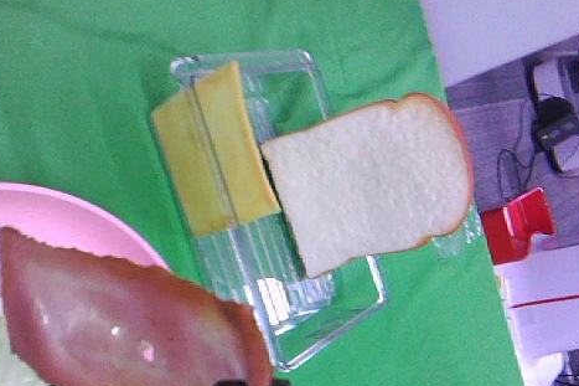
Set the gripper width for the top bread slice at (x=371, y=181): how wide is it? (in inches) Tell me briefly.
5.1 inches, roughly.
Give me the range from the camera to the top bread slice at (x=371, y=181). (in inches) Tell me briefly.
It's about 16.3 inches away.
